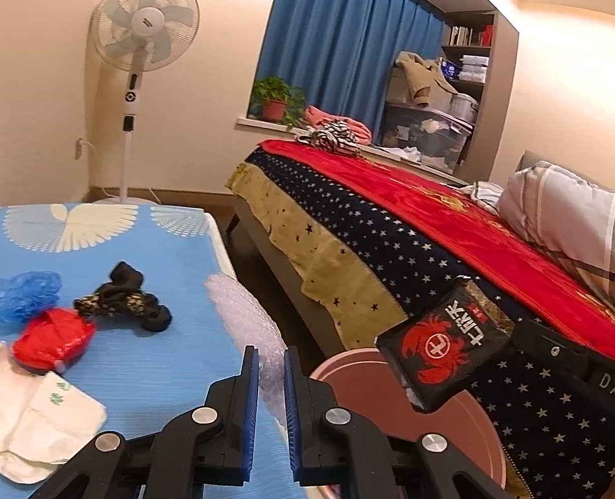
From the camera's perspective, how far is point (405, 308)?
0.45 meters

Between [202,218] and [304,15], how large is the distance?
2.25 meters

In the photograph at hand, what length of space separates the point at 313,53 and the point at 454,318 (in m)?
2.46

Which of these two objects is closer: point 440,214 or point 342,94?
point 440,214

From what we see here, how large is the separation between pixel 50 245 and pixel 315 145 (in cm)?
88.7

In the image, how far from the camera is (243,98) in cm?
148.3

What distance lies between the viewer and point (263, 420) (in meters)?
0.21

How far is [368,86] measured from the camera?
7.734 feet

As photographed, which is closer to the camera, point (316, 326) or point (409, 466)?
point (409, 466)

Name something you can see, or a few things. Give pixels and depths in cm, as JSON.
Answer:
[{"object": "red bag", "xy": [53, 340], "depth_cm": 19.3}, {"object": "blue bag", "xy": [17, 294], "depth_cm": 21.4}, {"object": "white tissue", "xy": [27, 419], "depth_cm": 12.9}, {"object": "dark cloth", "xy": [129, 299], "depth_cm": 26.9}]

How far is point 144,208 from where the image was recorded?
1.710ft

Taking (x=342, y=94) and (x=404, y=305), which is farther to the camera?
(x=342, y=94)

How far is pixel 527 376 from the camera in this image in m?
0.27

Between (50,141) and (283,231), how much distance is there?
2.596 feet

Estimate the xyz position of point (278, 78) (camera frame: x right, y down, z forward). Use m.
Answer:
(-0.153, -1.071, 1.752)

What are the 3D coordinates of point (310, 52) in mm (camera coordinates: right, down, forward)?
(64, -1519, 2081)

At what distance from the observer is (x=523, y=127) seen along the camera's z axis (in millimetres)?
2180

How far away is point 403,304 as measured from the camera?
450 millimetres
